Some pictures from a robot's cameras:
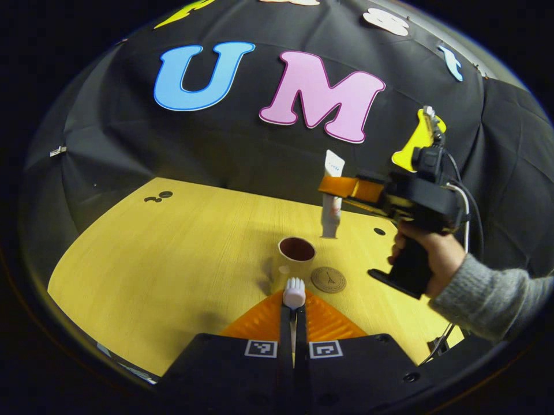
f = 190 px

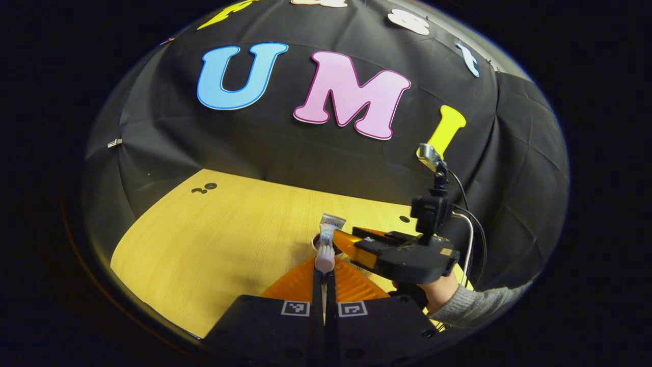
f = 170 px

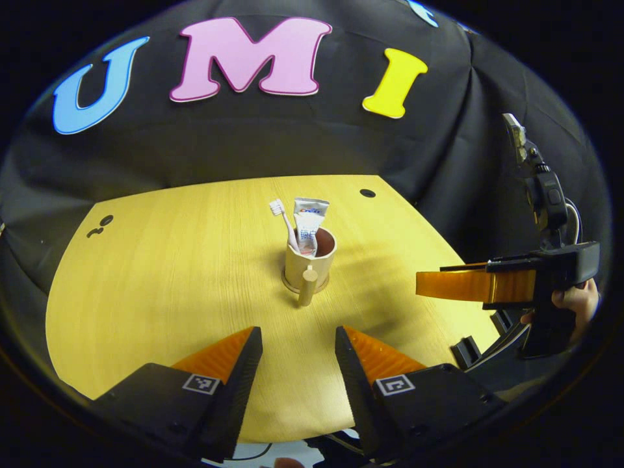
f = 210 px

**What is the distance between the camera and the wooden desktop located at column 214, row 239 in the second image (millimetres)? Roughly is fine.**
I'd estimate 338 mm.

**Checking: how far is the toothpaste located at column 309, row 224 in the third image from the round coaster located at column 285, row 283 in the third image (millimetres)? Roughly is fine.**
Roughly 131 mm.

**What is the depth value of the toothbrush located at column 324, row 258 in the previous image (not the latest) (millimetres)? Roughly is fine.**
Maybe 117 mm.

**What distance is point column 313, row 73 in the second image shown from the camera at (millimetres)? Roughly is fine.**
397 mm.

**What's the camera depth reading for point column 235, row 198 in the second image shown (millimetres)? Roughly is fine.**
Somewhere near 523 mm.

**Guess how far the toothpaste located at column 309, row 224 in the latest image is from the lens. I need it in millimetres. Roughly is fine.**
The camera is 309 mm from the toothpaste located at column 309, row 224 in the latest image.

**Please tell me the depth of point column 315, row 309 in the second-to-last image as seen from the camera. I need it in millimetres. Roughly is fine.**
63 mm, roughly.

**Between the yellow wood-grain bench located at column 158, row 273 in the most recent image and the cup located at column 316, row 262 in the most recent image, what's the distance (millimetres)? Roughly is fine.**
Approximately 307 mm.

